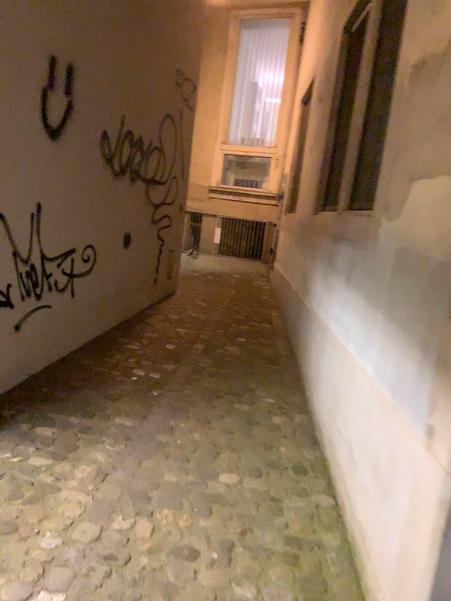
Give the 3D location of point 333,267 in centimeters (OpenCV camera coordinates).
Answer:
(62, -19, 287)

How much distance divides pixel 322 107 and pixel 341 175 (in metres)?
1.36

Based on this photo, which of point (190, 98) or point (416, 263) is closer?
point (416, 263)

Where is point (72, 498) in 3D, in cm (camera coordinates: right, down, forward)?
(-58, 75, 191)

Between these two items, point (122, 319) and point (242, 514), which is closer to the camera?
point (242, 514)

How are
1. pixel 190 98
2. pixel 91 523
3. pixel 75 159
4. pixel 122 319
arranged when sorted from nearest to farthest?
pixel 91 523, pixel 75 159, pixel 122 319, pixel 190 98

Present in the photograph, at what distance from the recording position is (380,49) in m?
2.69

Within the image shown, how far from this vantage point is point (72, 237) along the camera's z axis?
9.91 feet

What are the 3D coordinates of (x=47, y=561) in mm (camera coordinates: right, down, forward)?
(-570, 834, 1602)

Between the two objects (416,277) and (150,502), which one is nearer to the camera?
(416,277)

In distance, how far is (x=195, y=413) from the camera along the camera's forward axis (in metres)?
2.69

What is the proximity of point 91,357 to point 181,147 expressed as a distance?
2.25m

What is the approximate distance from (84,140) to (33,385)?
145 cm

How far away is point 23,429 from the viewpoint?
232 centimetres

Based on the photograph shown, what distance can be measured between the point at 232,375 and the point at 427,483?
2054 mm

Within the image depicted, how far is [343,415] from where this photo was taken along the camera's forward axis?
7.23 ft

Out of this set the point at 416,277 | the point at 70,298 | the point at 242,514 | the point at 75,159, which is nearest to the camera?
the point at 416,277

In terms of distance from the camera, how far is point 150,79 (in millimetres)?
3693

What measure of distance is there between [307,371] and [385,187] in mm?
1487

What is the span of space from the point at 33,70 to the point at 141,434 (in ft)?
6.03

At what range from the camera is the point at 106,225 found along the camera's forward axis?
3.41 metres

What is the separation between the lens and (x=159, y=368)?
3.22 metres

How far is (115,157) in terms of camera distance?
3.36 m
